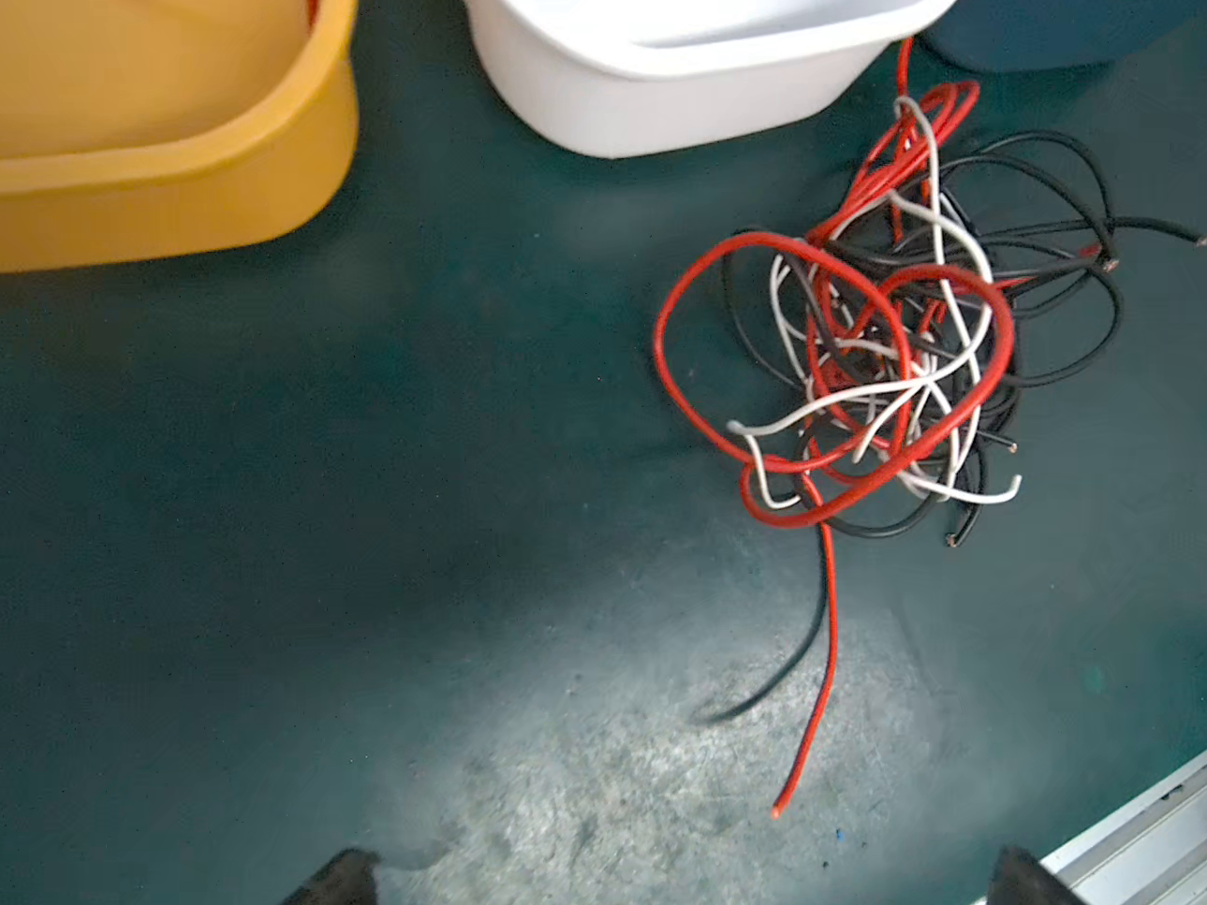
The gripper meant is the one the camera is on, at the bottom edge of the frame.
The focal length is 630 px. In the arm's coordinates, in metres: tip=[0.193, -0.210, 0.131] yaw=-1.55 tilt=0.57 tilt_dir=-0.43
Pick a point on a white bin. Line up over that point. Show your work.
White bin: at (623, 73)
Where the gripper would land: (571, 709)
Offset right in the picture ≈ 0.005 m
Offset up in the picture ≈ 0.164 m
Picture right, in the arm's axes = (cos(yaw), sin(yaw)) = (cos(-1.55), sin(-1.55)) = (0.021, -1.000)
Picture up, in the arm's axes = (-sin(yaw), cos(yaw)) = (1.000, 0.021)
Move = offset right * picture right + offset up * picture up = 0.005 * (0.021, -1.000) + 0.164 * (1.000, 0.021) = (0.164, -0.002) m
Goal = tip + move = (0.193, -0.210) + (0.164, -0.002) = (0.357, -0.212) m
Distance to move = sqrt(0.164^2 + (-0.002)^2) = 0.164 m
Lined up already (within 0.02 m)? 0.164 >= 0.02, so no
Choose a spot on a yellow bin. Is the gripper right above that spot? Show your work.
Yellow bin: at (229, 186)
Where the gripper would land: (571, 709)
Offset right in the picture ≈ -0.087 m
Offset up in the picture ≈ 0.132 m
Picture right, in the arm's axes = (cos(yaw), sin(yaw)) = (cos(-1.55), sin(-1.55)) = (0.021, -1.000)
Picture up, in the arm's axes = (-sin(yaw), cos(yaw)) = (1.000, 0.021)
Move = offset right * picture right + offset up * picture up = -0.087 * (0.021, -1.000) + 0.132 * (1.000, 0.021) = (0.130, 0.090) m
Goal = tip + move = (0.193, -0.210) + (0.130, 0.090) = (0.323, -0.120) m
Distance to move = sqrt(0.130^2 + 0.090^2) = 0.158 m
Lined up (within 0.02 m)? 0.158 >= 0.02, so no
